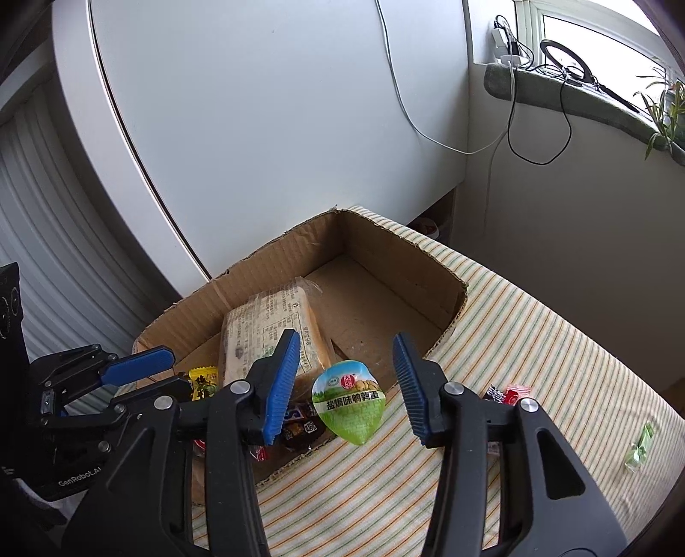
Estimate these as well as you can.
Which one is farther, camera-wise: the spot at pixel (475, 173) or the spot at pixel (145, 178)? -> spot at pixel (475, 173)
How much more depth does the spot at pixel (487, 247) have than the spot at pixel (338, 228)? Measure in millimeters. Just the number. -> 379
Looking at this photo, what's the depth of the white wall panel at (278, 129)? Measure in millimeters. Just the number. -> 254
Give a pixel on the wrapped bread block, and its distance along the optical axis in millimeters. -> (266, 326), 191 mm
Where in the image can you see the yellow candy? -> (204, 381)
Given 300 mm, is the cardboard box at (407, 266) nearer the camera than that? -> yep
